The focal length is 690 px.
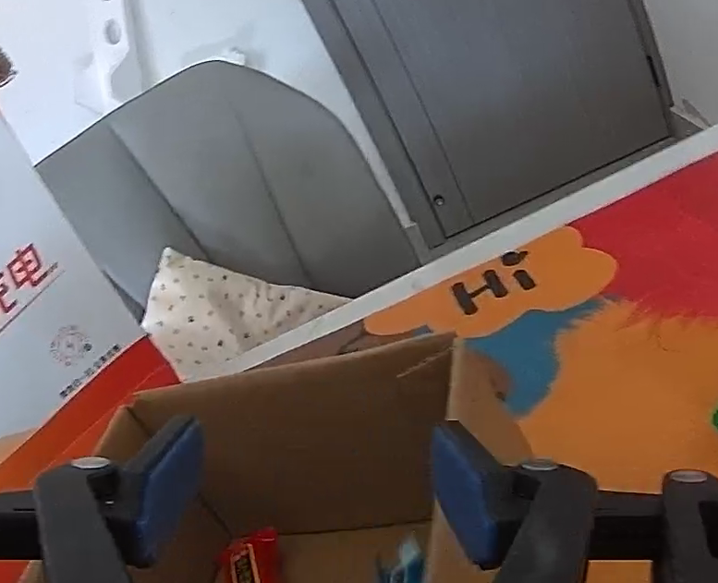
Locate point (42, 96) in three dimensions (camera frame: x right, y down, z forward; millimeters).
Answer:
(-863, -534, 1701)

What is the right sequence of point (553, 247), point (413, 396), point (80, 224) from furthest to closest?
point (80, 224) → point (553, 247) → point (413, 396)

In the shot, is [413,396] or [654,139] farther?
[654,139]

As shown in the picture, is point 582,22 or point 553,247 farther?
point 582,22

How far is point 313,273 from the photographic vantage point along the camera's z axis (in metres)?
0.915

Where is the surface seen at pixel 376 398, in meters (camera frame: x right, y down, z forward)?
(0.007, 0.039, 0.251)

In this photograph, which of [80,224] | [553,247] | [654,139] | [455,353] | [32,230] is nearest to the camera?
[455,353]

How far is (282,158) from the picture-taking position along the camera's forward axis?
877 mm

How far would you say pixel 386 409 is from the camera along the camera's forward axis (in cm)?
25.3

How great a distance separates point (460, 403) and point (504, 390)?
0.155 metres

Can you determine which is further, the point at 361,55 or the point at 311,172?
the point at 361,55

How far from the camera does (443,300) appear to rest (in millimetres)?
442

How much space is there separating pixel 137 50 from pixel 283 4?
39.6 centimetres

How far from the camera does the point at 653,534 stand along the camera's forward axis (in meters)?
0.084

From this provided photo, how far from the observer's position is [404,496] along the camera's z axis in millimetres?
280

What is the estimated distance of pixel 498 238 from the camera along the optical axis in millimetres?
472

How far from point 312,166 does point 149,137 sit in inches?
8.69

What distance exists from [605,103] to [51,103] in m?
1.561

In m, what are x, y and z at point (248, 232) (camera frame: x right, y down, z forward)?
(-0.144, -0.077, 0.889)

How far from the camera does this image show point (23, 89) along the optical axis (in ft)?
5.530

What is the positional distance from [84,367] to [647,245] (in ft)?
1.110

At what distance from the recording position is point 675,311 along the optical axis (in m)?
0.331

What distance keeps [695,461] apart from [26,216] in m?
0.351
